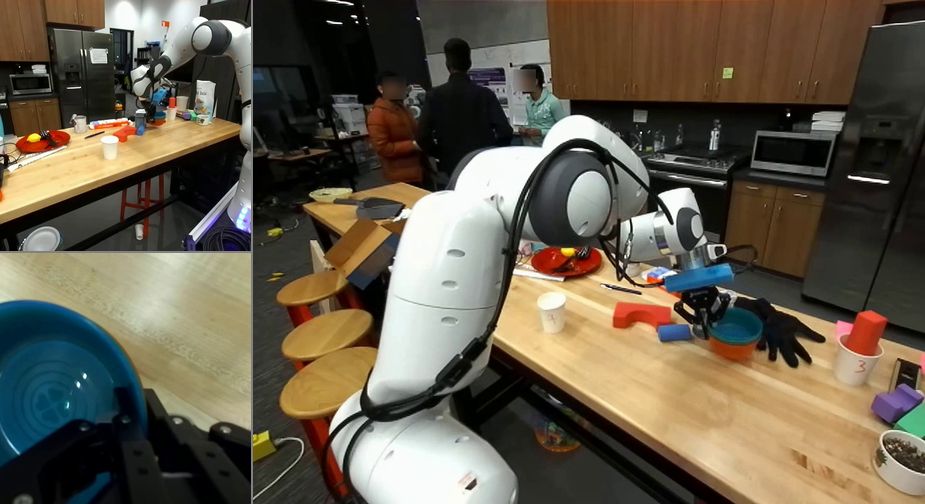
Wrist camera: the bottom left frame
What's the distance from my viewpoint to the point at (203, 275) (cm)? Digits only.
21.4
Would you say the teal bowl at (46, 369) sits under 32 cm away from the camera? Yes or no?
yes
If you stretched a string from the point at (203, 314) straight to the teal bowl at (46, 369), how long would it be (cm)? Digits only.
12.1
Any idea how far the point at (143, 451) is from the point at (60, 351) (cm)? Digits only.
10.3
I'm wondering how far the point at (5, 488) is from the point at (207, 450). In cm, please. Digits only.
6.8
